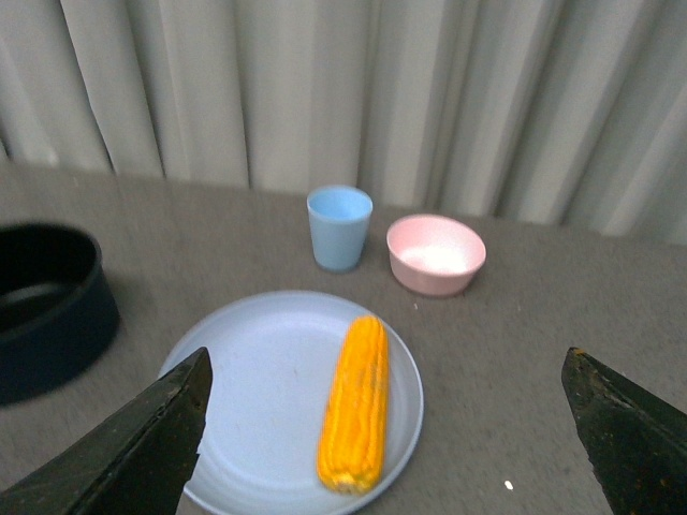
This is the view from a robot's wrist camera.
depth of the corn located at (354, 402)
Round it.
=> 13 inches
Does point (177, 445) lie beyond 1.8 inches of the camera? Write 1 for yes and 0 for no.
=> 1
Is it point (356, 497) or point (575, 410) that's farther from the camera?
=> point (356, 497)
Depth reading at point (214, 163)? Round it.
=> 27 inches
